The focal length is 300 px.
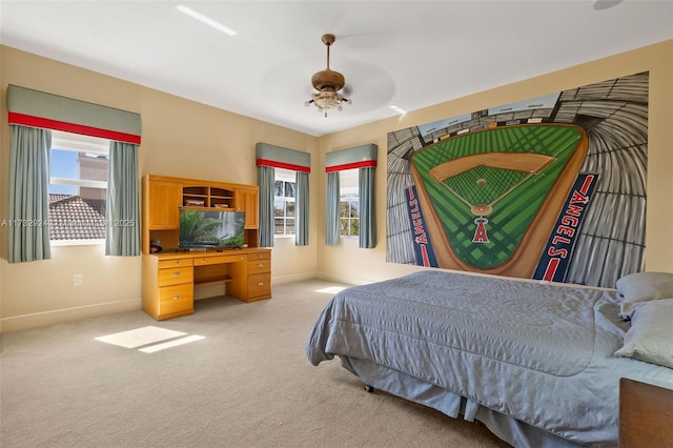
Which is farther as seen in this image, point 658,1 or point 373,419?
point 658,1

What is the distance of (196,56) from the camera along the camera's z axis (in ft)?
10.3

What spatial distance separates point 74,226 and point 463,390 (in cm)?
416

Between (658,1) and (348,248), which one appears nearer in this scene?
(658,1)

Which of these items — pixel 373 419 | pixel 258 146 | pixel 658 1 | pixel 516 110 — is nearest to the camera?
pixel 373 419

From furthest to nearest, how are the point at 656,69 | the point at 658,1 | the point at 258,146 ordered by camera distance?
1. the point at 258,146
2. the point at 656,69
3. the point at 658,1

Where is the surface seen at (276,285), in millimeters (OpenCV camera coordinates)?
(-1040, 1058, 5227)

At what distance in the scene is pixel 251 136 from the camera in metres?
4.93

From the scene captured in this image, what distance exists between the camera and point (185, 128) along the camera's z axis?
165 inches

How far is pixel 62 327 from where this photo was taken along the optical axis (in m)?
3.15

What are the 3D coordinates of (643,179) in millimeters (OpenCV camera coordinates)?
(2911, -424, 2885)

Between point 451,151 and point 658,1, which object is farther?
point 451,151

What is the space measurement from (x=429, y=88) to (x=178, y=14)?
9.21 ft

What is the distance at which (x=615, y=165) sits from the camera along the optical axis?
302 cm

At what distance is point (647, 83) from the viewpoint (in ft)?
9.39

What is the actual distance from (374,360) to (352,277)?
3400mm

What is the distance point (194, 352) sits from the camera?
8.64ft

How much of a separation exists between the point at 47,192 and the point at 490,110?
509 centimetres

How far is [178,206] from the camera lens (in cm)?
385

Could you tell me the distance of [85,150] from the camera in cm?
350

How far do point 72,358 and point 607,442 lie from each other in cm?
347

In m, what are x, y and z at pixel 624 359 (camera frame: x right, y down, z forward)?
(1.15, 0.54, 1.21)

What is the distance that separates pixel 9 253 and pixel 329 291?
368 cm
